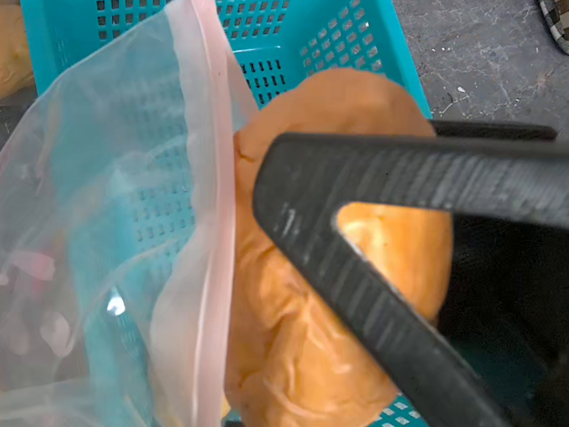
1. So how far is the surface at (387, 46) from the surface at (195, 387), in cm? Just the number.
31.7
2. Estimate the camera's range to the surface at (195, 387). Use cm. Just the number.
8.1
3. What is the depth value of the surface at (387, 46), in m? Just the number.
0.346
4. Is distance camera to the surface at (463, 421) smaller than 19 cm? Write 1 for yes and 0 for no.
1
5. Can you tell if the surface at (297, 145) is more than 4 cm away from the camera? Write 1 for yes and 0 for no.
1
